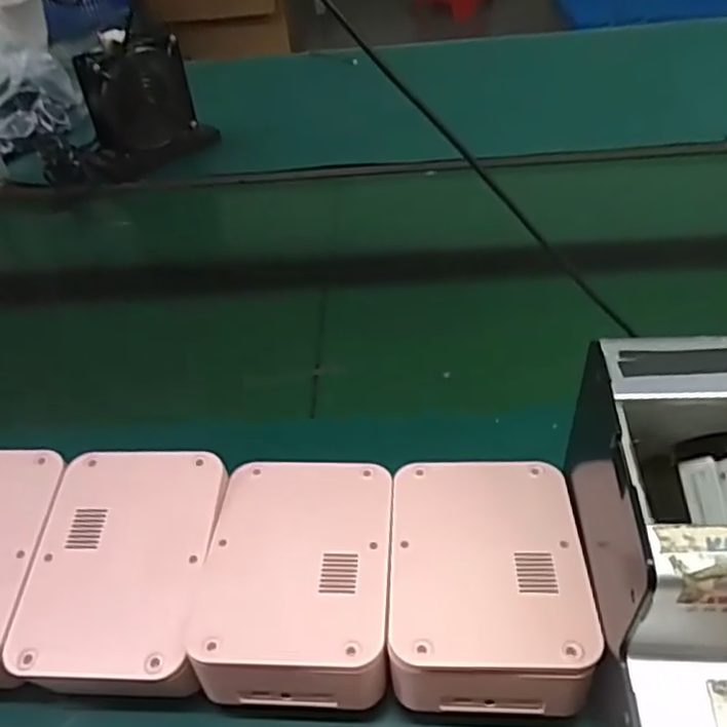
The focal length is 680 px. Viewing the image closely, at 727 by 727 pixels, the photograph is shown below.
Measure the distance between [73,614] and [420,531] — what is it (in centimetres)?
18.6

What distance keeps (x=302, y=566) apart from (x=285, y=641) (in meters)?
0.041

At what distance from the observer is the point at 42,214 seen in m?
0.804

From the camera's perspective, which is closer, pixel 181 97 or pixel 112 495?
pixel 112 495

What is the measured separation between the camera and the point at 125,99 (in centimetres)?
80.2

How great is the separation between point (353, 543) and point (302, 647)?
0.062 metres

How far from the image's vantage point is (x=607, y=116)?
2.949 ft

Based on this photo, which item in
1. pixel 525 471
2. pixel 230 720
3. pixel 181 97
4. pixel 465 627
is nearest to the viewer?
pixel 465 627

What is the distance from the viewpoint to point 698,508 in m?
0.298

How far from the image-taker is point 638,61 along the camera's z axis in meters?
0.882

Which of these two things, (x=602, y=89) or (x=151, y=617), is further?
(x=602, y=89)

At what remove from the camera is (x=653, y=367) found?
30.9cm

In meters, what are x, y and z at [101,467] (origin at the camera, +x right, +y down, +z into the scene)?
(-0.157, 0.062, 0.407)

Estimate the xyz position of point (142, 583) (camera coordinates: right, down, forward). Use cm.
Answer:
(-11.6, 11.6, 35.8)

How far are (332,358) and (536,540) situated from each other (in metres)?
0.257

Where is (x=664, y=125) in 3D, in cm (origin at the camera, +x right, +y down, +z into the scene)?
(39.0, -30.7, 88.1)

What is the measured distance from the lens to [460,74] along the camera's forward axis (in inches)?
36.03

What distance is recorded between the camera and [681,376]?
11.97 inches

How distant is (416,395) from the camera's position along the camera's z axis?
518 millimetres

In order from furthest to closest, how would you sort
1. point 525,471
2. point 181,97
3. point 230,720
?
point 181,97, point 525,471, point 230,720

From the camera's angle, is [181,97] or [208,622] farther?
[181,97]

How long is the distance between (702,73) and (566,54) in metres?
0.172

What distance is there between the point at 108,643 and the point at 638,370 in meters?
0.290
